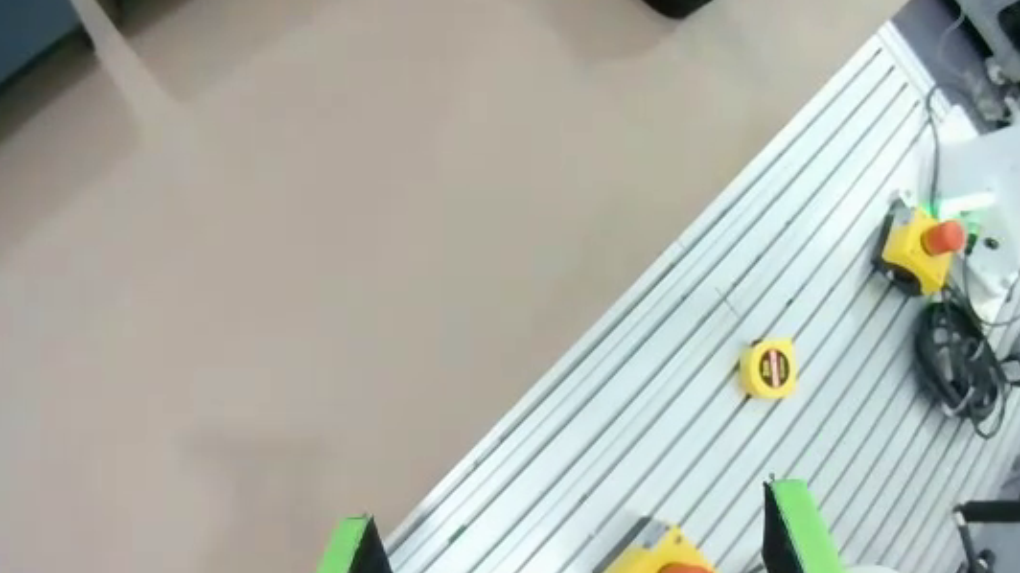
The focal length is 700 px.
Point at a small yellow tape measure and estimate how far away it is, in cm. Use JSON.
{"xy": [767, 365], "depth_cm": 67.1}
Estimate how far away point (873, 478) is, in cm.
73.3
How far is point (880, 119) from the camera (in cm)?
81.7
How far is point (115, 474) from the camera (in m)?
0.348
